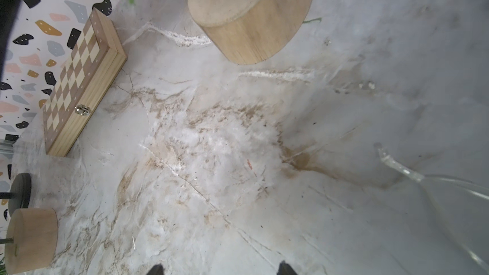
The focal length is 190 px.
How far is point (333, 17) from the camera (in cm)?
14.8
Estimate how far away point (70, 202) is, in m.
0.355
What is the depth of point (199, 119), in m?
0.208
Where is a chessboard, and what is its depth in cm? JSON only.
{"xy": [94, 64], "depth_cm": 30.4}
